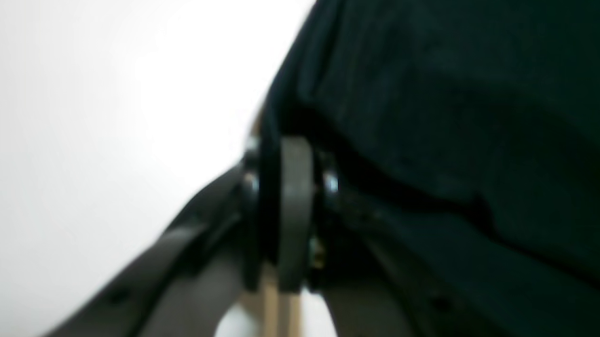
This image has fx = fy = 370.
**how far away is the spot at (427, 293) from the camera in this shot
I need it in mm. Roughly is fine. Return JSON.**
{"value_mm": 66}

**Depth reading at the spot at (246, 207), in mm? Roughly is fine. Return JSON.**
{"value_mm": 92}

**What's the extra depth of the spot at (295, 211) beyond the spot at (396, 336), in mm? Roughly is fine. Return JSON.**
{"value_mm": 33}

